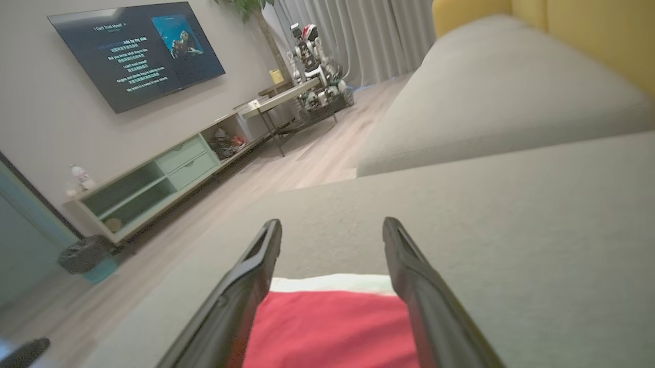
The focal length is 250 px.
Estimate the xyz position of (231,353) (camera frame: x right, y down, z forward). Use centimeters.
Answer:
(-2.5, 3.9, 6.5)

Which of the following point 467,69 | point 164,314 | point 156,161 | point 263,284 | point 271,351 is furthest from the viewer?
point 156,161

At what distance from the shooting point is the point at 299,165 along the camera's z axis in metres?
1.900

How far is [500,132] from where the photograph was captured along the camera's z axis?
466mm

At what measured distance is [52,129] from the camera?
1693 millimetres

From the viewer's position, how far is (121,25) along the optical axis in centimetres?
198.2

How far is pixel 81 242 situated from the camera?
1604 millimetres

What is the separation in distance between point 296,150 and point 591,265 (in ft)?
7.486

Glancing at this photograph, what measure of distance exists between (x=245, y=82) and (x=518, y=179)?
11.060ft

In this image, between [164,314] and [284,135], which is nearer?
[164,314]

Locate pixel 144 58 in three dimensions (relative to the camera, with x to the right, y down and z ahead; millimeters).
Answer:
(-1592, -1267, 2122)

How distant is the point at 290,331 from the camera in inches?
6.62

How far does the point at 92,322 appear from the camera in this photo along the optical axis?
4.120 feet

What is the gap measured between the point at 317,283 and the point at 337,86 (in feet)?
10.654

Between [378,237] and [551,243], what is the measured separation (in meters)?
0.148

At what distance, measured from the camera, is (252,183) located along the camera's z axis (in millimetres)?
2018

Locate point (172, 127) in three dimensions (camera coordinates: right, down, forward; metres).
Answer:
(-1.460, -0.730, 2.348)

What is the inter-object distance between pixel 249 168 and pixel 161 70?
1.166m

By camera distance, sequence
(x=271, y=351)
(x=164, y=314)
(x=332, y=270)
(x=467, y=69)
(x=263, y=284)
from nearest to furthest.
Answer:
(x=263, y=284)
(x=271, y=351)
(x=332, y=270)
(x=164, y=314)
(x=467, y=69)

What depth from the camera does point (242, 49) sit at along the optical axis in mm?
3034

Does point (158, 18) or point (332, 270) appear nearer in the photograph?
point (332, 270)

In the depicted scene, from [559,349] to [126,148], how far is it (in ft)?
8.808

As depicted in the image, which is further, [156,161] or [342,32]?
[342,32]
